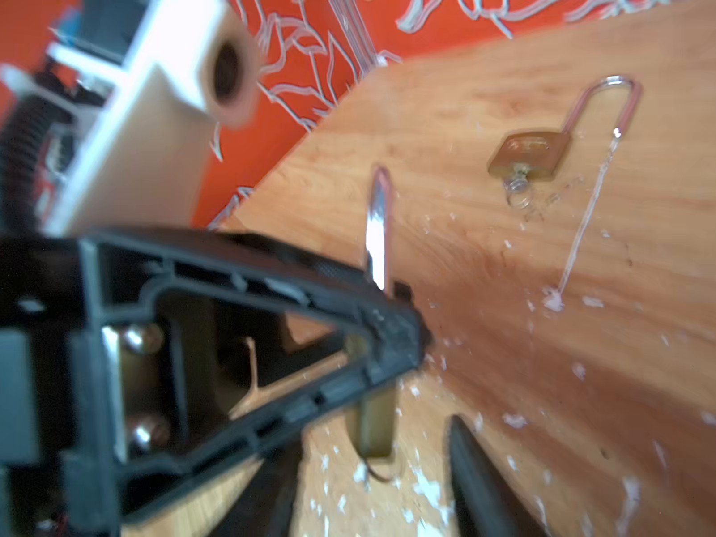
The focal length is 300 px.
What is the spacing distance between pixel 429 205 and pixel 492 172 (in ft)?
0.222

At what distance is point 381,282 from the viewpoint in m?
0.086

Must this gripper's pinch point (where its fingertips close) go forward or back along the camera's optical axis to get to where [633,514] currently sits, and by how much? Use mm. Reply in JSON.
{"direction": "forward", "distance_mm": 32}

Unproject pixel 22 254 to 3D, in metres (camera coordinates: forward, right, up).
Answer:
(0.072, -0.075, 0.003)

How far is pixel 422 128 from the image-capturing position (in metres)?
0.412

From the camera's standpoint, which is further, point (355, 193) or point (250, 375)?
point (355, 193)

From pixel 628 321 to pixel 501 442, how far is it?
3.88 inches

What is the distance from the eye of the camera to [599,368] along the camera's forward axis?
16.2 centimetres

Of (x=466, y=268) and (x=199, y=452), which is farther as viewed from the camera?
(x=466, y=268)

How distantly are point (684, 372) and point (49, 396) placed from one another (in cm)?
24.1

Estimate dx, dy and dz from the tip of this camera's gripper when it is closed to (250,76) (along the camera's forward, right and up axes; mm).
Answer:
(23, -47, 118)

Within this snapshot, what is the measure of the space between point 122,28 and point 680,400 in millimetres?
264

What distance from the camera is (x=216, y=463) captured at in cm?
7.5

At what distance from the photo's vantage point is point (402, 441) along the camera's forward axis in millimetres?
197

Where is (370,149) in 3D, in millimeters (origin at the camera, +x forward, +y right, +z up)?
(453, 20, 170)

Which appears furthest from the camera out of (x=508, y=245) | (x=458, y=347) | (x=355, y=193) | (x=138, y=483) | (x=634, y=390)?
(x=355, y=193)

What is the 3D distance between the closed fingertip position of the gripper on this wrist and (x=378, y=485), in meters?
0.123

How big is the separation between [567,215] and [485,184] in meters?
0.084

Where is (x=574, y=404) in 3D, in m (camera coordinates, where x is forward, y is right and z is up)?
(0.159, 0.118, -0.069)

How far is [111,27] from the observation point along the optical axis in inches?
3.64

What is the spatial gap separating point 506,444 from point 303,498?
13.9 cm

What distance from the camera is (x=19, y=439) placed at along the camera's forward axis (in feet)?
0.221

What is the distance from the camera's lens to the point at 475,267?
0.241 meters

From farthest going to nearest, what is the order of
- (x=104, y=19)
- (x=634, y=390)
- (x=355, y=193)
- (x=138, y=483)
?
(x=355, y=193), (x=634, y=390), (x=104, y=19), (x=138, y=483)

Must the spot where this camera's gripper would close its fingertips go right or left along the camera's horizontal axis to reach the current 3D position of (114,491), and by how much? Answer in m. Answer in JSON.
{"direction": "left", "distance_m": 0.056}

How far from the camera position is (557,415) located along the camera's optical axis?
0.161m
